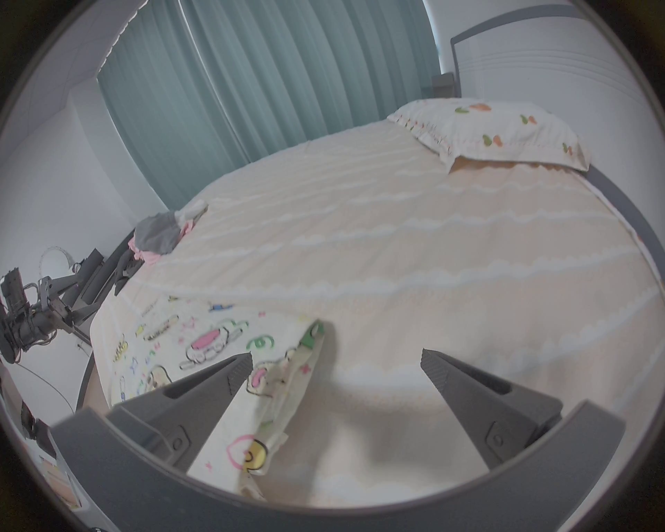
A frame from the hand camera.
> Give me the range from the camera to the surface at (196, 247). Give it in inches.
roughly 14.8 in
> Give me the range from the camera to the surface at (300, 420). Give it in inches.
roughly 4.0 in
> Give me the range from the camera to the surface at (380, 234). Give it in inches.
roughly 7.9 in
